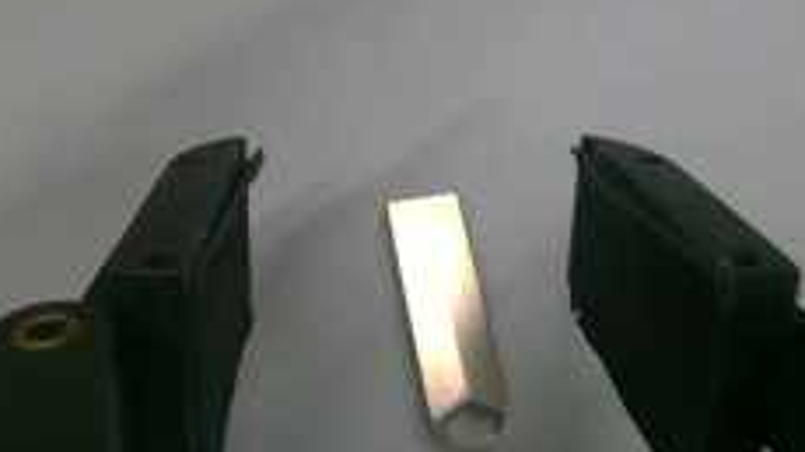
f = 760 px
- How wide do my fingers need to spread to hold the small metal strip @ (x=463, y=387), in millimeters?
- I'd estimate 11mm.
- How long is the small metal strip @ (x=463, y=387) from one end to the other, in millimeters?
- Roughly 40mm.
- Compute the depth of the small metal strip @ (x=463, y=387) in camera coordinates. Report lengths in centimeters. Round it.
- Approximately 11cm.
